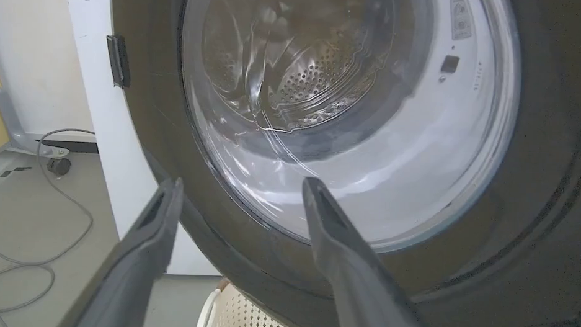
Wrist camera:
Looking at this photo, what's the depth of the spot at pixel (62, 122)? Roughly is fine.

roughly 93 cm

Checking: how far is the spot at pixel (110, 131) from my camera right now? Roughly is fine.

roughly 42 cm

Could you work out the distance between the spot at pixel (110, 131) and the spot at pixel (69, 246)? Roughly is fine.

roughly 43 cm

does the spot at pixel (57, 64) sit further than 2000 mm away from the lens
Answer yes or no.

no

